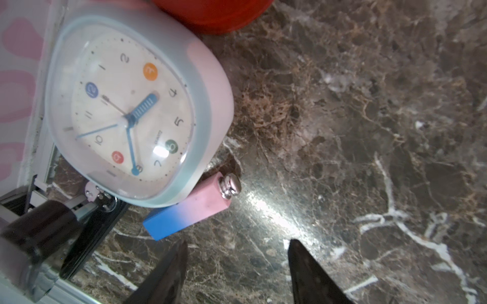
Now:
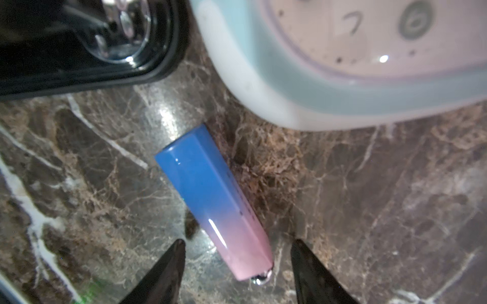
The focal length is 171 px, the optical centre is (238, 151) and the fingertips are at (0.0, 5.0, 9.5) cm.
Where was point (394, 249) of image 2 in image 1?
[315, 195]
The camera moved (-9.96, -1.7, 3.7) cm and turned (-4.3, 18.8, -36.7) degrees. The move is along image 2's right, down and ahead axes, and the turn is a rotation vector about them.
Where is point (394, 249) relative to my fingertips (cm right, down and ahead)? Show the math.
In image 1: (315, 195)
Lens distortion: small
Corrected for the turn = (315, 195) rotated by (4.3, -18.8, 36.7) degrees = (223, 198)
Shift in x = 223 - 394 = -171 px
Pixels from centre = 223 - 238 = -15 px
Depth = (focal length * move right - pixels from centre * move ahead) / shift = (171 * (-9.96) - (-15) * 3.7) / (-171) = (-1703.16 - (-55.5)) / (-171) = -1647.66 / (-171) = 9.6 cm
Right of the camera: about 8.8 cm
Down from the camera: about 5.1 cm
Offset = (right, down, depth) - fingertips = (8.8, 5.1, 9.6) - (0.0, 5.0, 9.5) = (8.8, 0.1, 0.1) cm
Between the fingers? no
